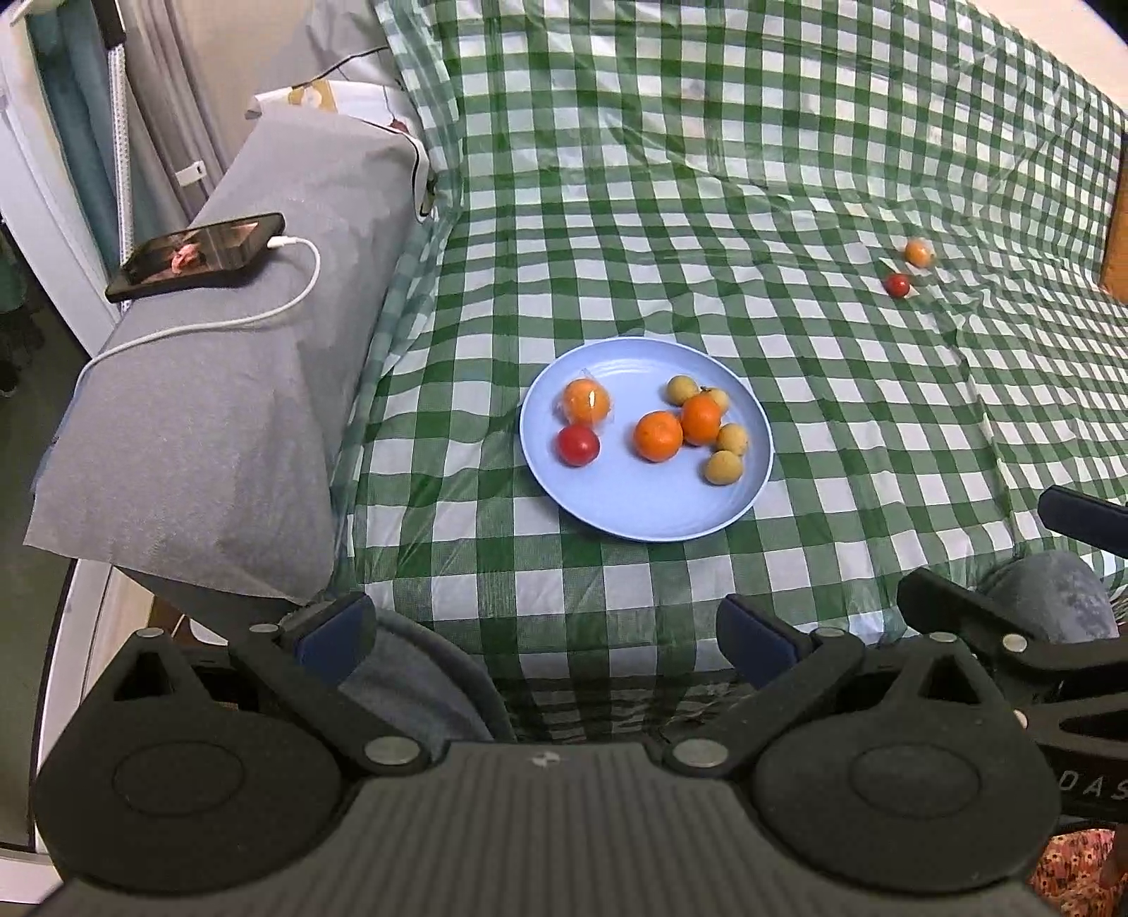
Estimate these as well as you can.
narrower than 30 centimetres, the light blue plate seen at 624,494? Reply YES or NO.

YES

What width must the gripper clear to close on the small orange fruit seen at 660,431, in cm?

3.8

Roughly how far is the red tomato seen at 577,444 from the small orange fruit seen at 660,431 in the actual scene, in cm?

6.2

